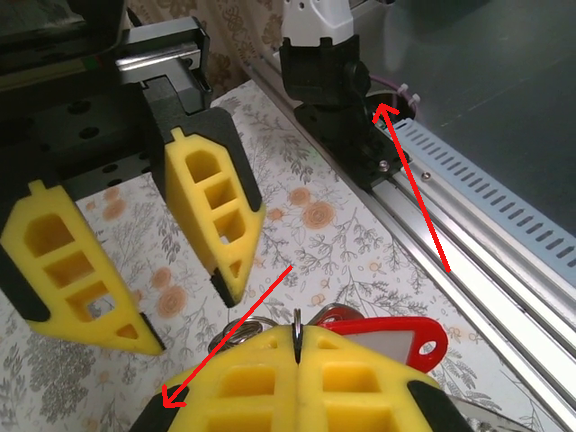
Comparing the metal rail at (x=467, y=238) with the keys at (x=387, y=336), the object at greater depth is the metal rail.
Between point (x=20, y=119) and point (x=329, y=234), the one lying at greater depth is point (x=329, y=234).
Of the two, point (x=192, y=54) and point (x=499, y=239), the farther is point (x=499, y=239).
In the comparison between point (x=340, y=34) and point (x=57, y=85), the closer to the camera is point (x=57, y=85).
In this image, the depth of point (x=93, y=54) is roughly 0.109m.
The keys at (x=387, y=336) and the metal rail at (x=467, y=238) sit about 0.295m from each other.
